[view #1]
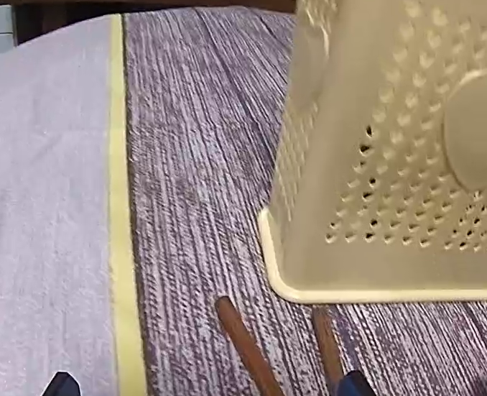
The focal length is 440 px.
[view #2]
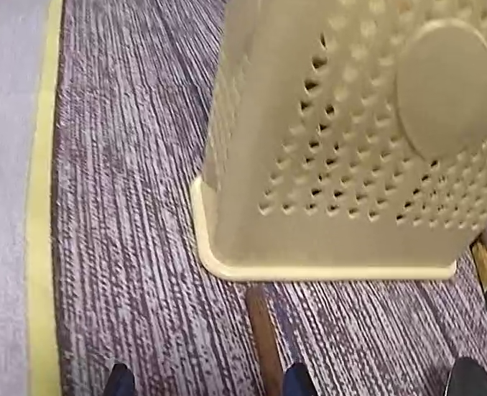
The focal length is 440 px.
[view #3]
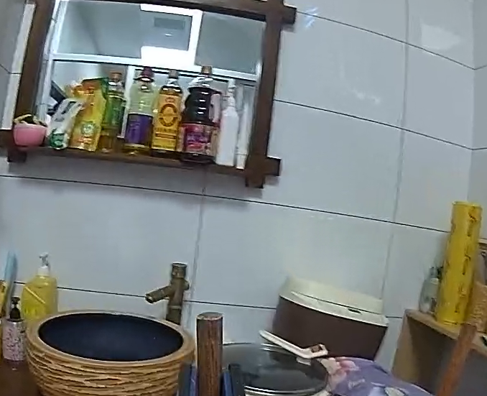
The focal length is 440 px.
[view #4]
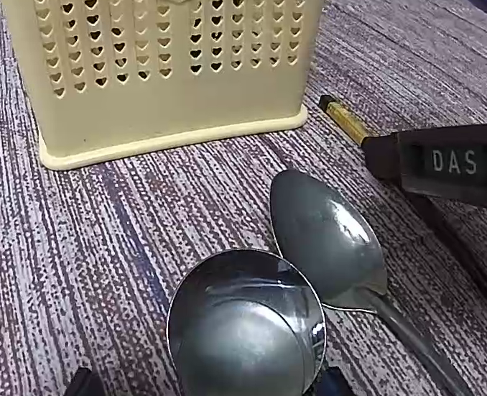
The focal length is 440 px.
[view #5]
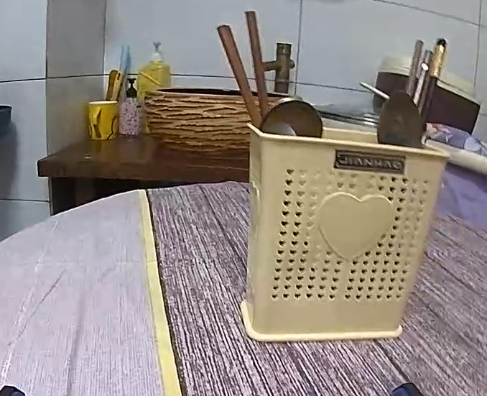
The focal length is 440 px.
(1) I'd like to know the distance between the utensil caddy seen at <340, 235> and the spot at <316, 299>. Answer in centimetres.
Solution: Roughly 5.5 centimeters
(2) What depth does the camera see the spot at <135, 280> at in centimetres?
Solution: Roughly 39.8 centimeters
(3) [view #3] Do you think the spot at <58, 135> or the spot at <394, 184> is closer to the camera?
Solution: The spot at <58, 135>
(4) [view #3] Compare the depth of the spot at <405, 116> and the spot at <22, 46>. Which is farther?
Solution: The spot at <405, 116>
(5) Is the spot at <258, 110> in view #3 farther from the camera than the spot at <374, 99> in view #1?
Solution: Yes
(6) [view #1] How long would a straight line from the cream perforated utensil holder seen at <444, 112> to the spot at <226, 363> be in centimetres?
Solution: Roughly 12.1 centimeters
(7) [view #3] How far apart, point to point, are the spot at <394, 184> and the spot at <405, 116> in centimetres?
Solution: Roughly 22.4 centimeters
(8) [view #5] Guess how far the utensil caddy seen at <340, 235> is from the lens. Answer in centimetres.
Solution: Roughly 30.4 centimeters
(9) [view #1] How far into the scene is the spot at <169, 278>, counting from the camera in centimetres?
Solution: Roughly 19.0 centimeters
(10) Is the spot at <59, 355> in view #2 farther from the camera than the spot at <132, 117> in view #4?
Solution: No
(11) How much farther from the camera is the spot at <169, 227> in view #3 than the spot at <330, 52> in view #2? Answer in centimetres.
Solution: 108.8 centimeters
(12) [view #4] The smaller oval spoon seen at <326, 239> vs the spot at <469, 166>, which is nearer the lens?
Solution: The spot at <469, 166>
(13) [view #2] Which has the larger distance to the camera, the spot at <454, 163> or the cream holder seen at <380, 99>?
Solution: The spot at <454, 163>
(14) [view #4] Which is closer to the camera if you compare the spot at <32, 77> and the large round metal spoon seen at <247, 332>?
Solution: The large round metal spoon seen at <247, 332>
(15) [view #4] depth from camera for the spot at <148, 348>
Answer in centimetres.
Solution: Roughly 12.8 centimeters
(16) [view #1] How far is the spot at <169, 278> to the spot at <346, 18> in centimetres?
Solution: Roughly 13.0 centimeters
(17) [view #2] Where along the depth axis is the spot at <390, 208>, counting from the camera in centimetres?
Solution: Roughly 16.4 centimeters
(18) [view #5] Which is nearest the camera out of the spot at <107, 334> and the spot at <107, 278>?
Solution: The spot at <107, 334>
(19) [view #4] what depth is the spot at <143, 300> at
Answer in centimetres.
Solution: Roughly 14.1 centimeters
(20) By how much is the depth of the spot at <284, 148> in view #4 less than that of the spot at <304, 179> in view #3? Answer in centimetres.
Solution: 107.1 centimeters
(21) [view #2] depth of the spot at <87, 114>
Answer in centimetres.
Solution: Roughly 23.8 centimeters
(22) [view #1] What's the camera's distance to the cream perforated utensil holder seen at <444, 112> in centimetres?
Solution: Roughly 13.3 centimeters
